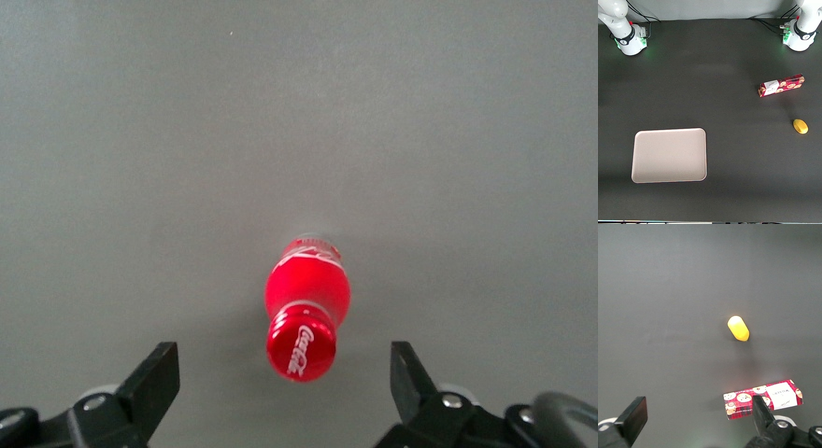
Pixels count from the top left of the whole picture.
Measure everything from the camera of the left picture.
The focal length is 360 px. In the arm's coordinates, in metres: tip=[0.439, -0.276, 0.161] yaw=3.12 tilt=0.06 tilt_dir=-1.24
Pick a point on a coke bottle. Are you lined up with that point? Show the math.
Coke bottle: at (307, 300)
Spot straight below the gripper: (280, 348)
Error right in the image ≈ 0.012 m
Error up in the image ≈ 0.022 m
Image right, in the arm's axes = (cos(yaw), sin(yaw)) = (cos(3.12), sin(3.12)) = (-1.000, 0.022)
Image up, in the arm's axes = (-sin(yaw), cos(yaw)) = (-0.022, -1.000)
Move = error right × image right + error up × image up = 0.012 × (-1.000, 0.022) + 0.022 × (-0.022, -1.000) = (-0.012, -0.022) m
Target = tip + move = (0.439, -0.276) + (-0.012, -0.022) = (0.427, -0.298) m
Distance to move = √((-0.012)² + (-0.022)²) = 0.025 m
Lined up (within 0.02 m)? 0.025 ≥ 0.02, so no
